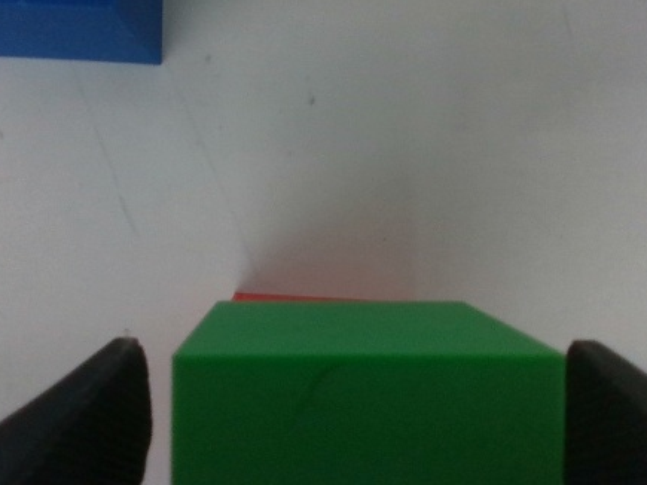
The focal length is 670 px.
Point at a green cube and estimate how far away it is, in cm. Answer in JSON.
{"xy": [336, 393], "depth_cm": 9.1}
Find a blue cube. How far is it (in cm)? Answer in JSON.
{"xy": [55, 3], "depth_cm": 12.4}
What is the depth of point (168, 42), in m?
0.173
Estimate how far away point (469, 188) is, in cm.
17.9
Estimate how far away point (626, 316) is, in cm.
18.1
